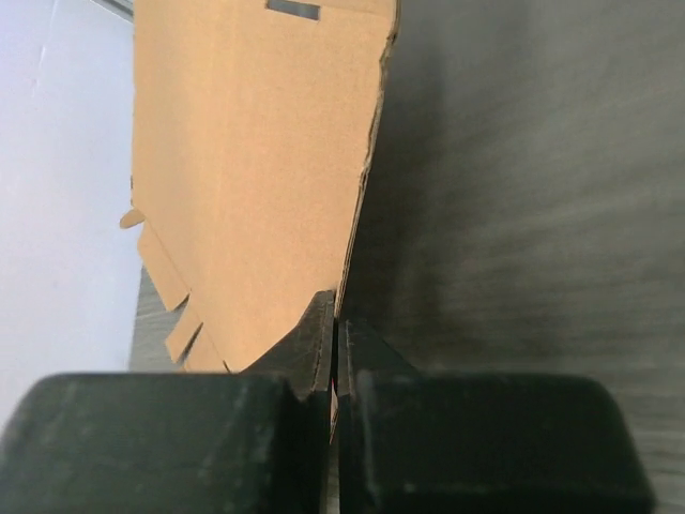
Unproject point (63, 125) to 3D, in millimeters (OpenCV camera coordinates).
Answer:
(-274, -128, 405)

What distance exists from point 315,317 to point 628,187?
0.097 metres

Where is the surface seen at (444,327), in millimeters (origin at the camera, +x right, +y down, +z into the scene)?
(36, 25, 150)

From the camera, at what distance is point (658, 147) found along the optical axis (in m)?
0.115

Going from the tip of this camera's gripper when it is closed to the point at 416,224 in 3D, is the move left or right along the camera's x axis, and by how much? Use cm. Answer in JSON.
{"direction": "right", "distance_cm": 3.2}

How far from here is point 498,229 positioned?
14.3 centimetres

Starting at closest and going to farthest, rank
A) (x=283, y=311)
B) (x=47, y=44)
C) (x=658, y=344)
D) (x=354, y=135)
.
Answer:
(x=658, y=344)
(x=354, y=135)
(x=283, y=311)
(x=47, y=44)

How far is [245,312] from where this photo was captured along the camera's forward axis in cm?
21.1

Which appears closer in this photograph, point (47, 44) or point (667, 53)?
point (667, 53)

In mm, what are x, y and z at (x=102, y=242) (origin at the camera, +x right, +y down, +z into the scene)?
(-240, -14, 413)

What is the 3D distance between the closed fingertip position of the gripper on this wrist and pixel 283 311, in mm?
39

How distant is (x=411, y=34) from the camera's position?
0.185 meters

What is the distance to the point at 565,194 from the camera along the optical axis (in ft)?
0.425

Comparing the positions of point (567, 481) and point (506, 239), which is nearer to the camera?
point (567, 481)

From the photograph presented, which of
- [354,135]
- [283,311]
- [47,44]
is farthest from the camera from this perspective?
[47,44]

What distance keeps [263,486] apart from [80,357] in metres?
0.432

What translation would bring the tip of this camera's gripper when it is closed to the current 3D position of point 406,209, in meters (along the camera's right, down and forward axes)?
(0.028, -0.037, 0.023)

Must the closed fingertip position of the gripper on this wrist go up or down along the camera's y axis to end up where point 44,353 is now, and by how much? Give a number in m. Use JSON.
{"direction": "down", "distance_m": 0.068}

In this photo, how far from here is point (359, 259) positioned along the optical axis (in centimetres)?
18.5

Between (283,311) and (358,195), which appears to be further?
(283,311)

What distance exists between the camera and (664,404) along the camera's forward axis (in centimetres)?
10.4

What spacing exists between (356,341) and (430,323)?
61 mm

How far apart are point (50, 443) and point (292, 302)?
0.464 ft

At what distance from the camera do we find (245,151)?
19.7 centimetres

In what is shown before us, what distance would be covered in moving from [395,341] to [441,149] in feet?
0.254

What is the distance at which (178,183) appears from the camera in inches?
10.95

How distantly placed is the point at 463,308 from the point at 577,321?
1.43 inches
